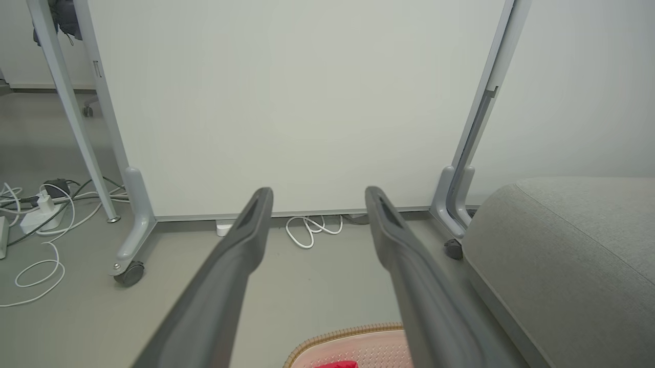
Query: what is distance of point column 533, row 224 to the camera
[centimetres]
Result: It's about 46.7 centimetres away.
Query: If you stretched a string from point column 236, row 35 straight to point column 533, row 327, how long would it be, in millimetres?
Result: Just about 843 millimetres.
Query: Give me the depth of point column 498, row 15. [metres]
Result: 0.617 metres, roughly.
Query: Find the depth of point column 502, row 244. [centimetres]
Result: Point column 502, row 244 sits about 52.3 centimetres away.
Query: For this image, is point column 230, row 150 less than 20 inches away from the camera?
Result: no
